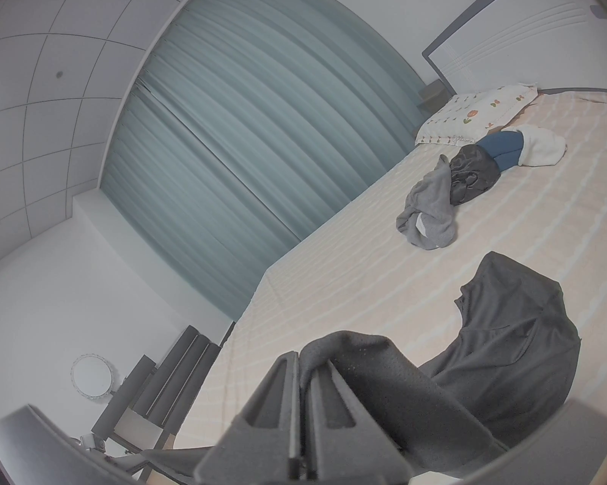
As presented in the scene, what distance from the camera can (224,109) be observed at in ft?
4.736

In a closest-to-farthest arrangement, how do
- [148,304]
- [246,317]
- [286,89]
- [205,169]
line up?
[246,317]
[286,89]
[205,169]
[148,304]

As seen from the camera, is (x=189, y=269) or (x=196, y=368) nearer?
(x=196, y=368)

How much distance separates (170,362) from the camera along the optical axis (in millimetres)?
1680

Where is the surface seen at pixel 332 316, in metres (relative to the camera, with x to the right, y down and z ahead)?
(0.086, 0.214, 0.541)

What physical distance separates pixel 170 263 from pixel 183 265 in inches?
9.66

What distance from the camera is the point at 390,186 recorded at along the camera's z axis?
97.8 centimetres

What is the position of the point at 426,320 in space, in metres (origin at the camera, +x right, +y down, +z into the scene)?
(0.232, 0.143, 0.317)

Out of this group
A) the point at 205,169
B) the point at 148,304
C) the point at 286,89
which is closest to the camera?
the point at 286,89

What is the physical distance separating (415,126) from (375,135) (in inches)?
14.63

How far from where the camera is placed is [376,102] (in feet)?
4.266

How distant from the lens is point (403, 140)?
1.401 m

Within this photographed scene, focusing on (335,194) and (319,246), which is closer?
(319,246)

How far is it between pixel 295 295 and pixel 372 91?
1570 millimetres

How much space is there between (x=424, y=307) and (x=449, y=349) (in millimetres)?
130

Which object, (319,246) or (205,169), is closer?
(319,246)

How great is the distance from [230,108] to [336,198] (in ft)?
3.949

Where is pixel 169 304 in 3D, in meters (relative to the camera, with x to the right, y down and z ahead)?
(-1.655, 0.751, 2.061)

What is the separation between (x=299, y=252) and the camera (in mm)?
1346

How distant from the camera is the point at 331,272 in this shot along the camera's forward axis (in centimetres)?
76.4

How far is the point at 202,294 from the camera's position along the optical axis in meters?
2.473

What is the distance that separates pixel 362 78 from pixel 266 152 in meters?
0.982

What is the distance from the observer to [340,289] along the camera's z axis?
62.6 cm
